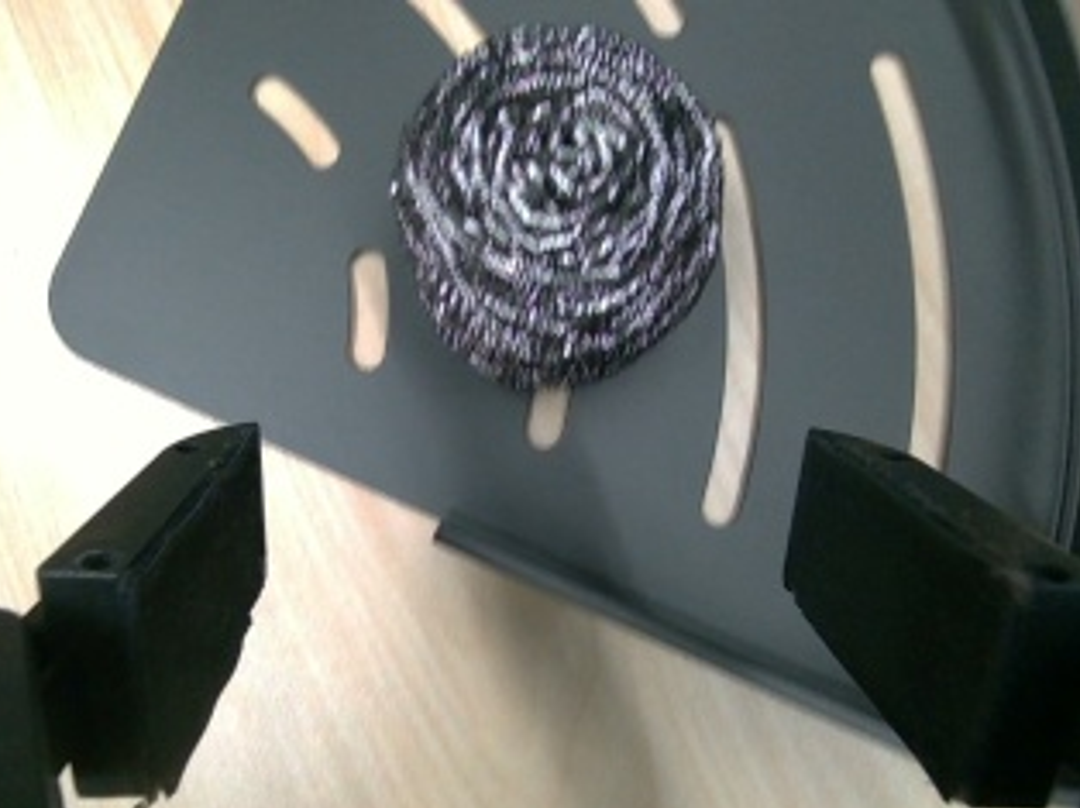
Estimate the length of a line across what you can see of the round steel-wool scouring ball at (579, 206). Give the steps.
Physical size ~ 5.5 cm
Endpoints: (397, 206), (720, 206)
Apparent size = 720 - 397 = 323 px
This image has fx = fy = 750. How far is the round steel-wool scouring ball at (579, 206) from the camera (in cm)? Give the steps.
Distance = focal length * physical size / apparent size = 750 * 5.5 / 323 = 12.8 cm
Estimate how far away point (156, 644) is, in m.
0.068
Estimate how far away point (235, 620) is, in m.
0.087
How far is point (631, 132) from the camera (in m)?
0.124
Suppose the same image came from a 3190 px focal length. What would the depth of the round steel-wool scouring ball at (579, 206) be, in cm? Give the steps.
Distance = focal length * physical size / apparent size = 3190 * 5.5 / 323 = 54.3 cm
